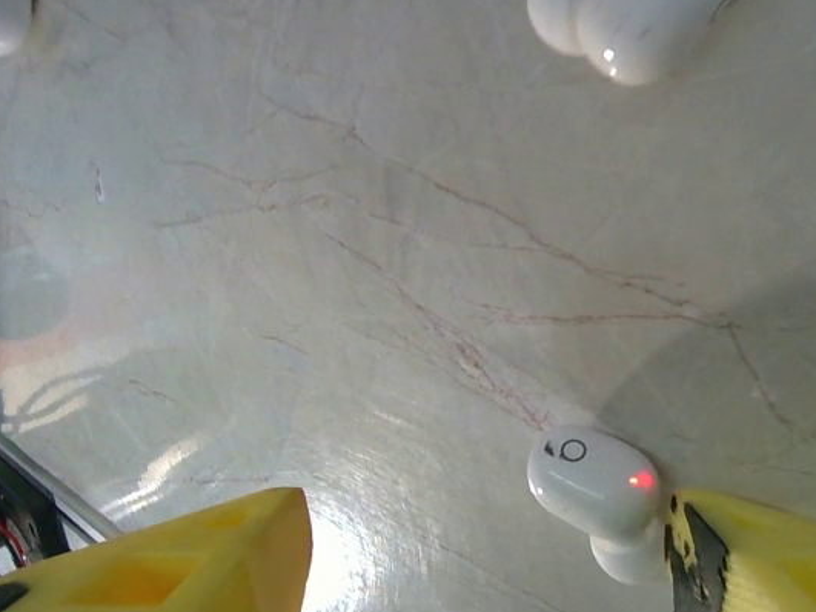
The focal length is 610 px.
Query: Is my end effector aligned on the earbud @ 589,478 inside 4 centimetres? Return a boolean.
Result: true
